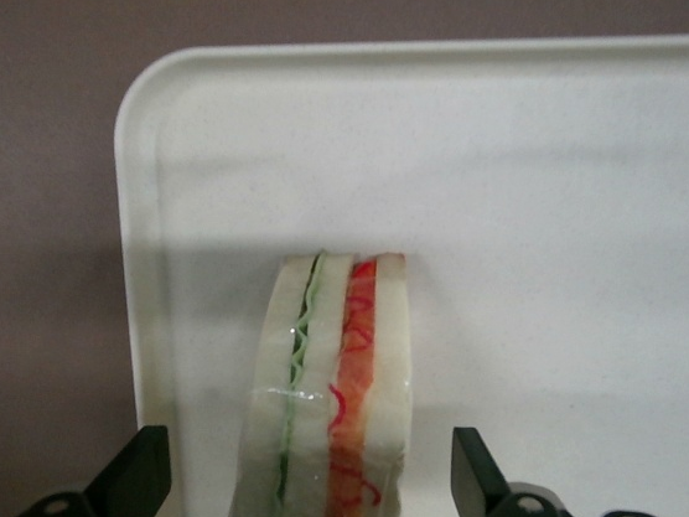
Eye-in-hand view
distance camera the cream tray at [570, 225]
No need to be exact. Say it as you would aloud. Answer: Eighteen centimetres
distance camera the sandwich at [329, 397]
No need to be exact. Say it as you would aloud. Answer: Thirteen centimetres
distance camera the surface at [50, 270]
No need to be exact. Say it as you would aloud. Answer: Twenty centimetres
